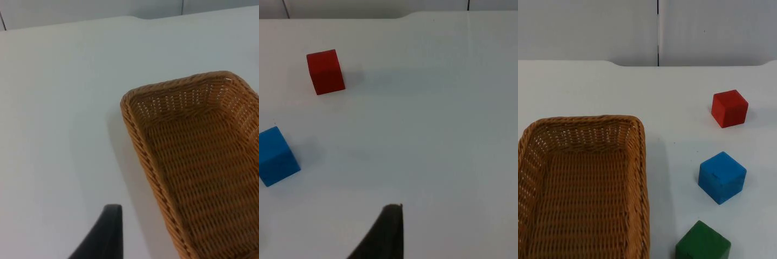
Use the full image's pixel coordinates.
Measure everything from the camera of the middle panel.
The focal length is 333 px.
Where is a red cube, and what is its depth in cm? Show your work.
Pixel: (325, 72)
Endpoints: (321, 52), (329, 91)
Size in the image = sqrt((329 - 321)^2 + (91 - 52)^2) = 40 px
Physical size ≈ 6.6 cm
Distance = focal length * physical size / size in the image = 333 * 6.6 / 40 = 54.9 cm
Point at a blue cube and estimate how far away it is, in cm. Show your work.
Pixel: (271, 156)
Endpoints: (259, 133), (282, 179)
Size in the image = sqrt((282 - 259)^2 + (179 - 133)^2) = 51 px
Physical size ≈ 6.9 cm
Distance = focal length * physical size / size in the image = 333 * 6.9 / 51 = 45.1 cm
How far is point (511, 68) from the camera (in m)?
0.602
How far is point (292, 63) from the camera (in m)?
0.625
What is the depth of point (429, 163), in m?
0.473
